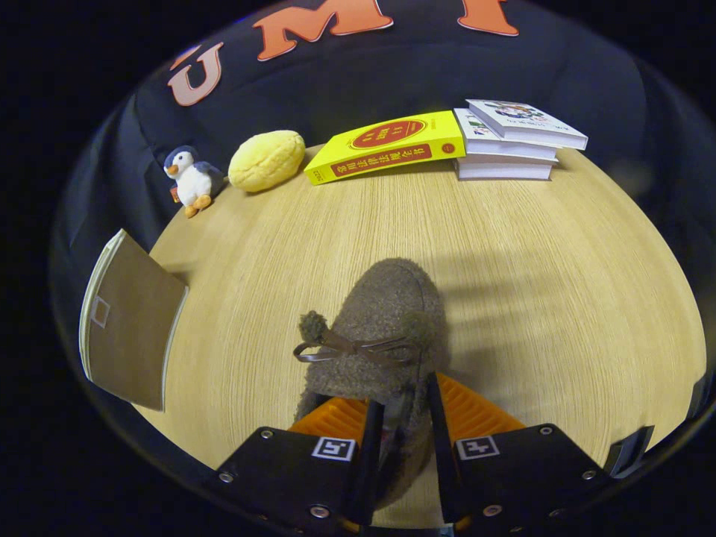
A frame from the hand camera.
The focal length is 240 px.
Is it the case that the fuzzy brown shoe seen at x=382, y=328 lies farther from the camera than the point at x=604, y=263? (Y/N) N
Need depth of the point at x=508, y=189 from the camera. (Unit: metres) 0.270 m
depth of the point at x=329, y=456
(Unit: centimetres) 5.9 cm
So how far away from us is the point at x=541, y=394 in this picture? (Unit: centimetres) 12.6 cm
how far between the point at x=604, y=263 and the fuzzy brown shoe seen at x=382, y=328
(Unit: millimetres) 254 mm
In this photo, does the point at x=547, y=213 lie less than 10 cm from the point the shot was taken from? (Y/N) N
